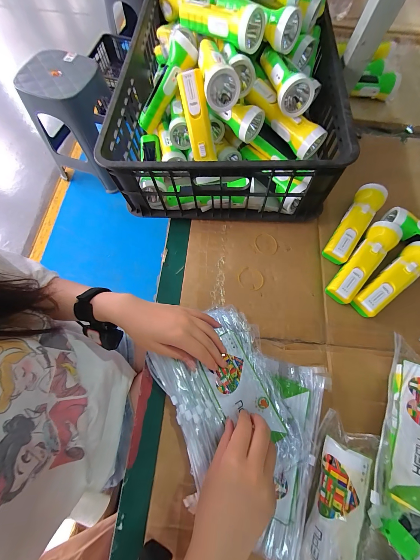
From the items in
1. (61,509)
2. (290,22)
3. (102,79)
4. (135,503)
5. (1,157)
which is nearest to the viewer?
(61,509)

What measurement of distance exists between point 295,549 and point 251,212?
0.498 metres

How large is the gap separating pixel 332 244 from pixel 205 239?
236mm

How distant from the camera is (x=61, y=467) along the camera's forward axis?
11.10 inches

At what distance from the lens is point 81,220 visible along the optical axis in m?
1.306

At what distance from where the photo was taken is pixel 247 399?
0.331 meters

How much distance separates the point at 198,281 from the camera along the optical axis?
406mm

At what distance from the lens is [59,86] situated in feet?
3.400

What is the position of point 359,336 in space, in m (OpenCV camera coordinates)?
(0.256, 0.096, 0.376)

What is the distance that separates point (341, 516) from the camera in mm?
257

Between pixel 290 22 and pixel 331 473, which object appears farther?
pixel 290 22

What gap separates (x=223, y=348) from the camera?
352 mm

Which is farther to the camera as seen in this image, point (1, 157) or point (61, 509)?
point (1, 157)

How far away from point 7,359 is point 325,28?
0.799 metres

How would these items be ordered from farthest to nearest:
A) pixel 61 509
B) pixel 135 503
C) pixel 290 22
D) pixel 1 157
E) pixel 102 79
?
1. pixel 1 157
2. pixel 102 79
3. pixel 290 22
4. pixel 135 503
5. pixel 61 509

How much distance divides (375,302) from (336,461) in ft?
0.785

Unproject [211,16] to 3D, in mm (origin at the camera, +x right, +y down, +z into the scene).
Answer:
(2, -459, 382)

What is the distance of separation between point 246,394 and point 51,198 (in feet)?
5.177

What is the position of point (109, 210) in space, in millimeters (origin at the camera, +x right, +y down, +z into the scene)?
(-606, -418, 1322)

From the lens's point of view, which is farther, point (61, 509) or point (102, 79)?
point (102, 79)

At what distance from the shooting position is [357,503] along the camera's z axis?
0.262 meters

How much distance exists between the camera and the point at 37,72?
1049 mm

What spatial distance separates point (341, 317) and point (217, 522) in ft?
1.083
